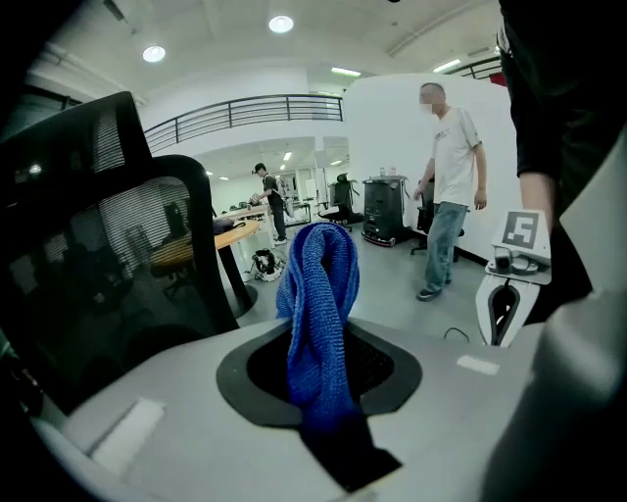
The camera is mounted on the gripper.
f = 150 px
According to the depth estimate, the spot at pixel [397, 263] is 1.69 m from the camera.
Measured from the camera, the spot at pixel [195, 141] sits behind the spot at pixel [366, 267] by 0.78 m.
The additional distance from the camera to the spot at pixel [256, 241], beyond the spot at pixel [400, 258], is 1.52 m.
